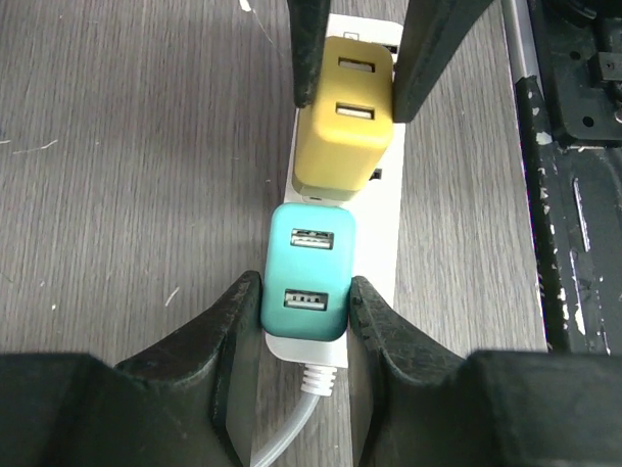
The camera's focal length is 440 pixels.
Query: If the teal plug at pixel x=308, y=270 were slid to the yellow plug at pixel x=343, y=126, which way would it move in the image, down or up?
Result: up
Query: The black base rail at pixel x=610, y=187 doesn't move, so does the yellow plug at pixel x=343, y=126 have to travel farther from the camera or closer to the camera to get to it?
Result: farther
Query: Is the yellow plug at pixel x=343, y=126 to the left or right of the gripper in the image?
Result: right
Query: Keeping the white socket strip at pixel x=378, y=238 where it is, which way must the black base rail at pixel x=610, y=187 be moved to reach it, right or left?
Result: left
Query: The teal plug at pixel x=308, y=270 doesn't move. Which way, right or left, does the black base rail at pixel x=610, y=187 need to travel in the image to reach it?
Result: left
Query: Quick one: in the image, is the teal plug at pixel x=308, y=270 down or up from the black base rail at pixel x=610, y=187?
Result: down
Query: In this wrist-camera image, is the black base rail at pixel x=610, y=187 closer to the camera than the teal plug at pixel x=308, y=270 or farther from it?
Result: farther
